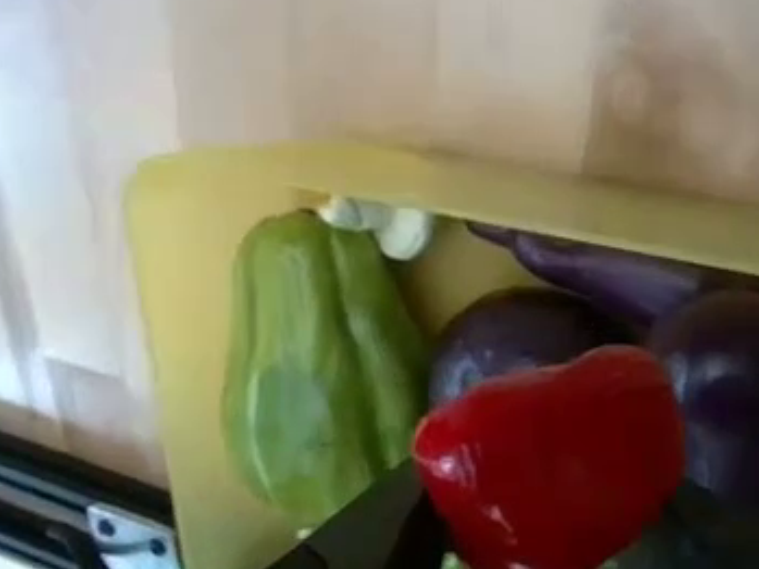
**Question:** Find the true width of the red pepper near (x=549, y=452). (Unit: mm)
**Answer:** approximately 32 millimeters

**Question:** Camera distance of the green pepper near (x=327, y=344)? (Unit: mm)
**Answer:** approximately 205 millimeters

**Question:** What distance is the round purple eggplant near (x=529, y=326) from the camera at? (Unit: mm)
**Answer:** approximately 184 millimeters

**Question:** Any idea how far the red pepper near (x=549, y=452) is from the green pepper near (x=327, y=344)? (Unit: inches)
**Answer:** approximately 5.2 inches

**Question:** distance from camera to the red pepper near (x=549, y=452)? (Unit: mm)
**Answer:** approximately 83 millimeters

